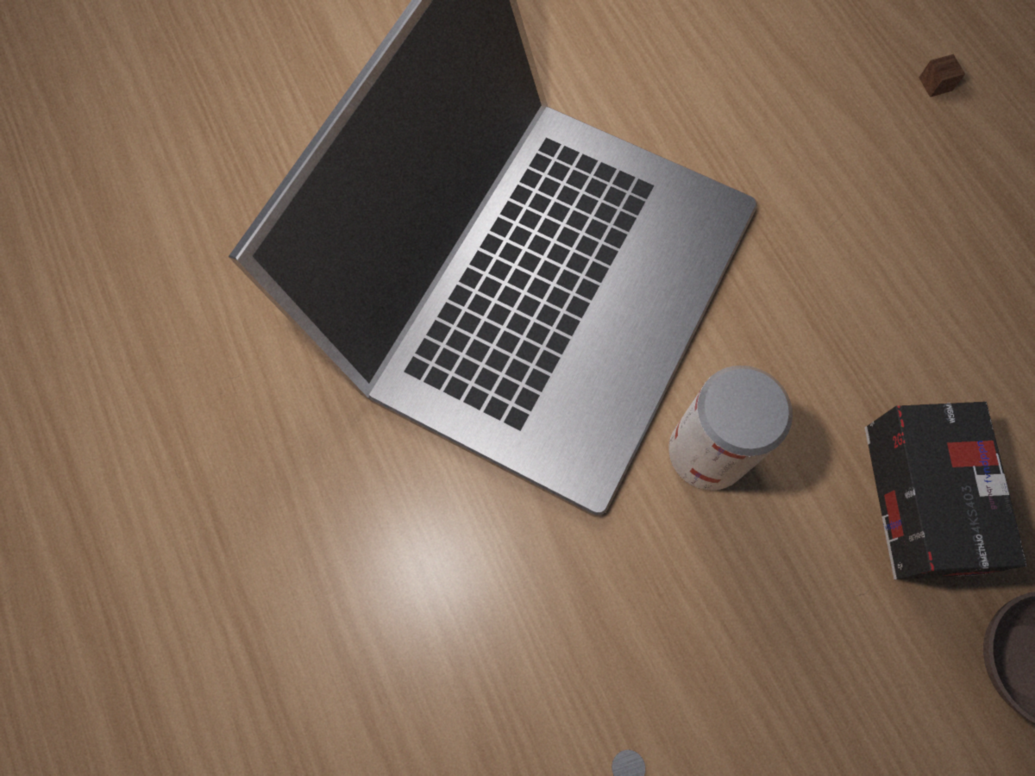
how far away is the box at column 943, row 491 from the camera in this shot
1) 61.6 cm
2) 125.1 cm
1
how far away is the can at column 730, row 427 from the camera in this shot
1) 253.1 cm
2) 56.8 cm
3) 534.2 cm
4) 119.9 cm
2
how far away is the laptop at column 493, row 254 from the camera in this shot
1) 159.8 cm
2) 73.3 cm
2
